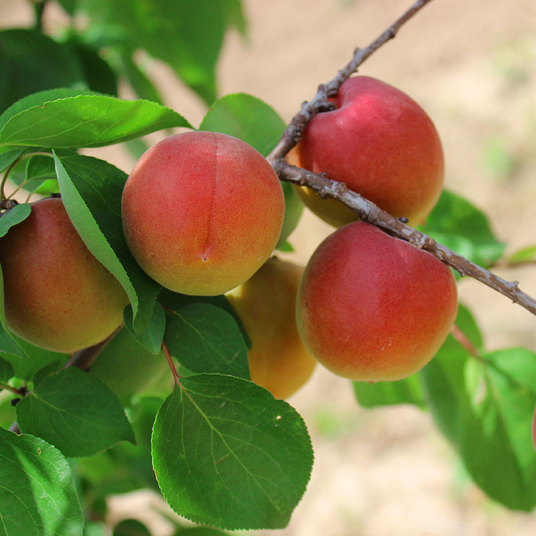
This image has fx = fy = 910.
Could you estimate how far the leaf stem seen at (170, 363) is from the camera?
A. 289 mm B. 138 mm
A. 289 mm
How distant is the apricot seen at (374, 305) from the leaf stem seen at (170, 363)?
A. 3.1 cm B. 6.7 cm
B. 6.7 cm
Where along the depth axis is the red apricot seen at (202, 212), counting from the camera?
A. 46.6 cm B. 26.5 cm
B. 26.5 cm
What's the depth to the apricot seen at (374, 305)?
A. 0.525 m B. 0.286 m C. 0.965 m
B. 0.286 m
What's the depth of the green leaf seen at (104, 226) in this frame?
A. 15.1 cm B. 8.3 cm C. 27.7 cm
C. 27.7 cm
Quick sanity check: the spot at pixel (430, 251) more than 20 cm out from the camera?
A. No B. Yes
B. Yes
